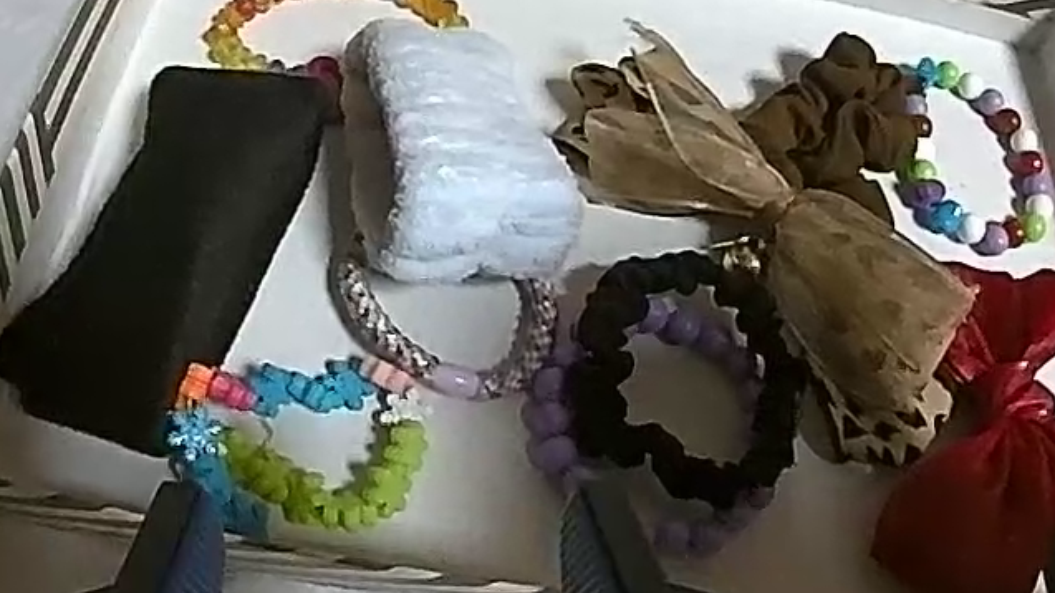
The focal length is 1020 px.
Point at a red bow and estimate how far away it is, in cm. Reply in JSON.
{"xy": [1009, 462], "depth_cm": 22.6}
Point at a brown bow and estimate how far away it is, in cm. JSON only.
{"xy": [794, 197], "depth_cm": 25.7}
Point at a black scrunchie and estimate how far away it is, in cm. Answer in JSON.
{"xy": [686, 371], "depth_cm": 25.9}
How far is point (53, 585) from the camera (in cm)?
22.9
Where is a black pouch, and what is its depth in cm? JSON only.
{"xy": [173, 264], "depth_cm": 24.2}
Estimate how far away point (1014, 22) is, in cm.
31.8
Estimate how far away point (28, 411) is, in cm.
24.2
